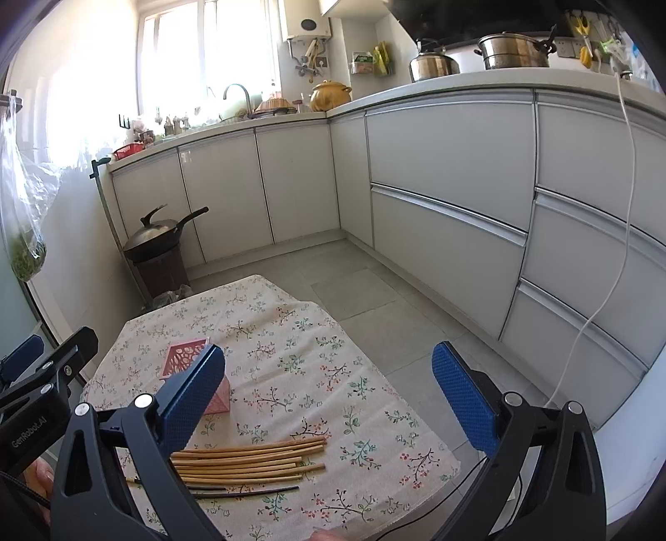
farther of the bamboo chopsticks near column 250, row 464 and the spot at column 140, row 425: The bamboo chopsticks near column 250, row 464.
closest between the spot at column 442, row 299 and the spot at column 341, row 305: The spot at column 442, row 299.
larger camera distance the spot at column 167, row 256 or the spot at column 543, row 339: The spot at column 167, row 256.
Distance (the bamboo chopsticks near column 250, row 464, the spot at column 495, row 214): 27.8 in.
